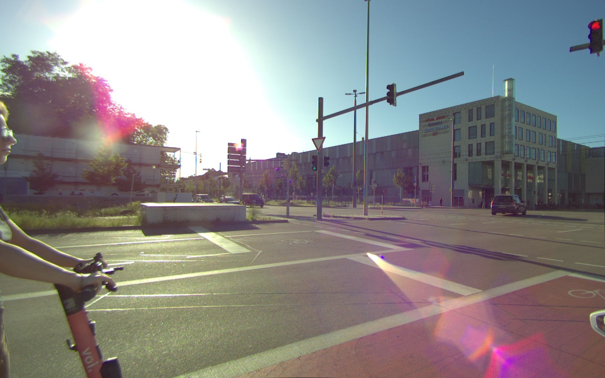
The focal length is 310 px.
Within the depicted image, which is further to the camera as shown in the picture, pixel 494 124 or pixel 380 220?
pixel 494 124

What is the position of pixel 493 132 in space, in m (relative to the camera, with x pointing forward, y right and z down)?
(60.52, 36.89, -10.94)

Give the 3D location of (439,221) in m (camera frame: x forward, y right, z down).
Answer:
(15.58, 6.75, 1.48)

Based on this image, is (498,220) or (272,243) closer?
(272,243)

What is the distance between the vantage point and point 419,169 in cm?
7355

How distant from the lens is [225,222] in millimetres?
12815

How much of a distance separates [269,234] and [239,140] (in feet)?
81.9

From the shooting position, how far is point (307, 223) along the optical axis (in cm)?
1295

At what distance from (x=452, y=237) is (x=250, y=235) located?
6.46 metres

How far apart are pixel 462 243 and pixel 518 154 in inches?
2718

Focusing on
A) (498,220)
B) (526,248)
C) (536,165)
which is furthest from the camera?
(536,165)

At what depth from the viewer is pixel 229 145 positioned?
107 feet

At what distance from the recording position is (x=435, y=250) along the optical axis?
7.86 metres

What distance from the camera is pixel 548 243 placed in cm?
939

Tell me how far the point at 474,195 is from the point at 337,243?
68317 mm

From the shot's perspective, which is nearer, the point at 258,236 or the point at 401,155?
the point at 258,236

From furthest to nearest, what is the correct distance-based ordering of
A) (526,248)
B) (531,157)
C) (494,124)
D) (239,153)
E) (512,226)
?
(531,157), (494,124), (239,153), (512,226), (526,248)

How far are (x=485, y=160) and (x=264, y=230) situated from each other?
2609 inches

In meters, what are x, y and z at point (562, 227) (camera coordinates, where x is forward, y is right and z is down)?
(14.04, 11.68, 1.60)

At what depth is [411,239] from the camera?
9.38 m

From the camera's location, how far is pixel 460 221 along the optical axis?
635 inches

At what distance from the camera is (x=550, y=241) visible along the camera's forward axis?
979 cm

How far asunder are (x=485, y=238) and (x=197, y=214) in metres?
10.6
